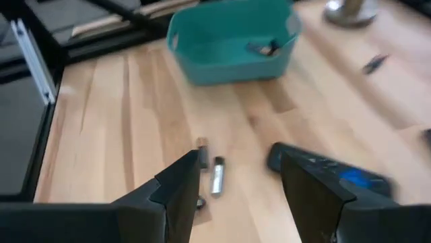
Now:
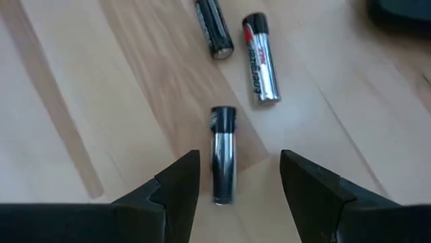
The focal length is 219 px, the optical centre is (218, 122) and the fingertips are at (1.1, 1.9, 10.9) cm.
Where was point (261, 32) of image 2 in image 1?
[220, 164]
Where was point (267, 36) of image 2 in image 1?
[221, 166]
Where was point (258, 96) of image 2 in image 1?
[212, 191]
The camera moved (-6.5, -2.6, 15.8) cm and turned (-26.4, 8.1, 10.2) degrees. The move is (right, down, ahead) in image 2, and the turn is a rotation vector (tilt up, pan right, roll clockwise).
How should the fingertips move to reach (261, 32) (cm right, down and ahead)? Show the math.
Same point in image 1: (220, 164)
Lens distortion: small
Corrected for the turn = (220, 164) rotated by (26.4, -8.1, -10.2) degrees = (187, 63)
Shift in x = 187 - 261 = -74 px
Pixels from centre = 187 - 218 = -31 px
Depth = (focal length * move right - pixels from centre * move ahead) / shift = (219 * (-6.5) - (-31) * 15.8) / (-74) = (-1423.5 - (-489.8)) / (-74) = -933.7 / (-74) = 12.6 cm
Right of the camera = (x - centre x) * depth / focal length = (261 - 218) * 12.6 / 219 = 2.5 cm
Down from the camera = (y - centre y) * depth / focal length = (32 - 122) * 12.6 / 219 = -5.2 cm
From the fingertips = (right, down, depth) - fingertips = (2.5, -5.2, 12.6) - (1.1, 1.9, 10.9) = (1.4, -7.1, 1.7) cm
Would closing now pinch that exact spot? no
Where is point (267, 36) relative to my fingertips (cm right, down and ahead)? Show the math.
Same point in image 1: (221, 166)
Lens distortion: small
Corrected for the turn = (221, 166) rotated by (26.4, -8.1, -10.2) degrees = (188, 65)
Shift in x = 188 - 267 = -79 px
Pixels from centre = 188 - 218 = -30 px
Depth = (focal length * move right - pixels from centre * move ahead) / shift = (219 * (-6.5) - (-30) * 15.8) / (-79) = (-1423.5 - (-474)) / (-79) = -949.5 / (-79) = 12.0 cm
Right of the camera = (x - centre x) * depth / focal length = (267 - 218) * 12.0 / 219 = 2.7 cm
Down from the camera = (y - centre y) * depth / focal length = (36 - 122) * 12.0 / 219 = -4.7 cm
From the fingertips = (right, down, depth) - fingertips = (2.7, -4.7, 12.0) - (1.1, 1.9, 10.9) = (1.6, -6.6, 1.1) cm
Would closing now pinch that exact spot? no
